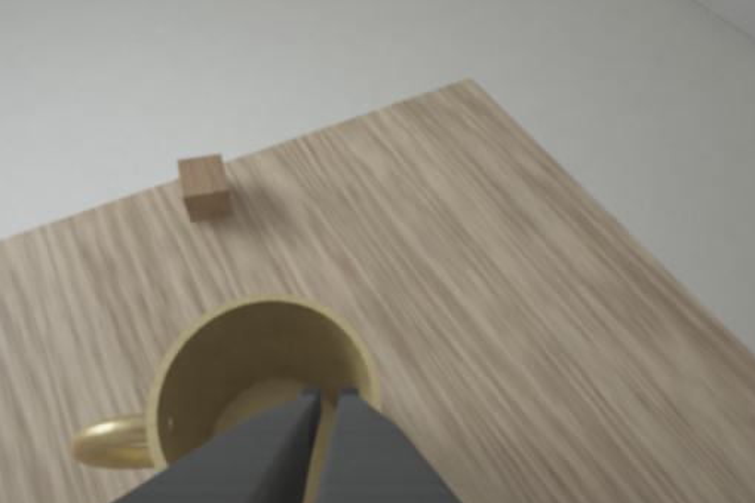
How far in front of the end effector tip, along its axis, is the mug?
~9.7 cm
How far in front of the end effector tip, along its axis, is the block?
~15.4 cm
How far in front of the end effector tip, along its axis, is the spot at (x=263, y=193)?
~19.2 cm
